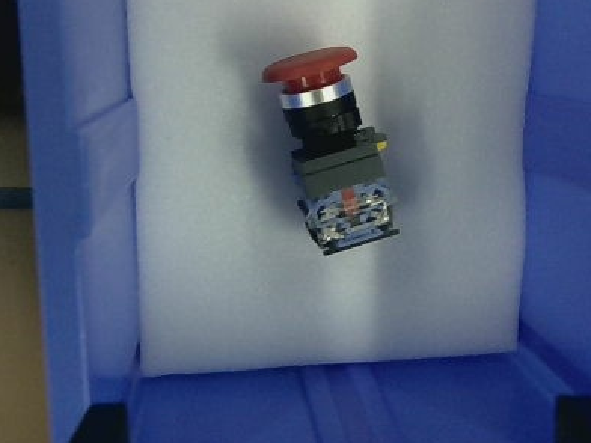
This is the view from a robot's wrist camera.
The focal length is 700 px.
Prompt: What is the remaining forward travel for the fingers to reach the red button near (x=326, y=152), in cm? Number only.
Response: 12.3

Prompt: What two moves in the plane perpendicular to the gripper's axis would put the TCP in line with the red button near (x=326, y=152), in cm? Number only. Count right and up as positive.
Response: (0.4, 4.8)

